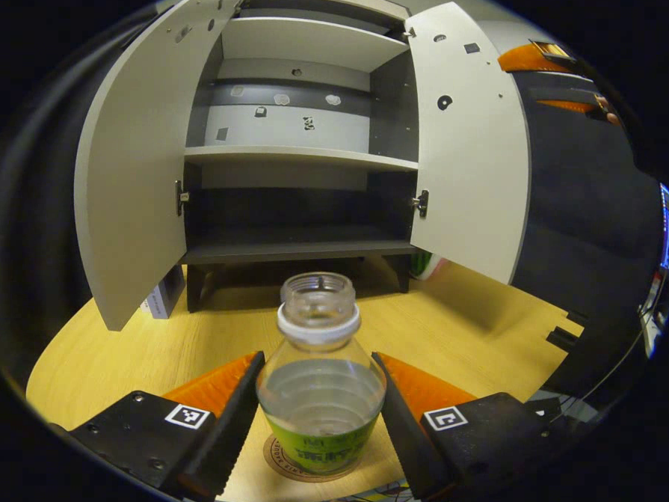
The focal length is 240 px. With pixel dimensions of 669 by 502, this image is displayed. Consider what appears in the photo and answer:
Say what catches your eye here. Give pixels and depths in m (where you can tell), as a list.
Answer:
- cabinet [299,157]
- round coaster [283,465]
- small box [164,297]: 0.331 m
- wooden table [127,357]

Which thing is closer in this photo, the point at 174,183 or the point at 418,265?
the point at 174,183

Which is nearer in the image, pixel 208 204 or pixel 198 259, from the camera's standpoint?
pixel 198 259

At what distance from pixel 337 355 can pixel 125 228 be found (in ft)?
0.650

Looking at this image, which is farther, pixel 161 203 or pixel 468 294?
pixel 468 294

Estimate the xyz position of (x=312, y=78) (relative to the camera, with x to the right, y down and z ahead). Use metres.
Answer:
(-0.054, -0.590, 0.537)

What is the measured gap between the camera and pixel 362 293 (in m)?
0.508

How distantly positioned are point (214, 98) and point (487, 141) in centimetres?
66.0

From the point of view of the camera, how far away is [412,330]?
0.386 m

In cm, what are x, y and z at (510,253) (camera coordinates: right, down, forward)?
(25.0, 0.2, 27.0)

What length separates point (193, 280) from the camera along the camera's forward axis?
378 mm

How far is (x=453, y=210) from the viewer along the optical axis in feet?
1.227

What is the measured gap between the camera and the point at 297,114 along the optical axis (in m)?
0.564

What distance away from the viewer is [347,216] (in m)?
0.652

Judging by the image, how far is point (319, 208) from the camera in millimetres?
622

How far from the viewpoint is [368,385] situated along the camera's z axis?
98 mm

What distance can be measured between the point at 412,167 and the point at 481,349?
1.358 ft

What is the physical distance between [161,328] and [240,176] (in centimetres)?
43.1
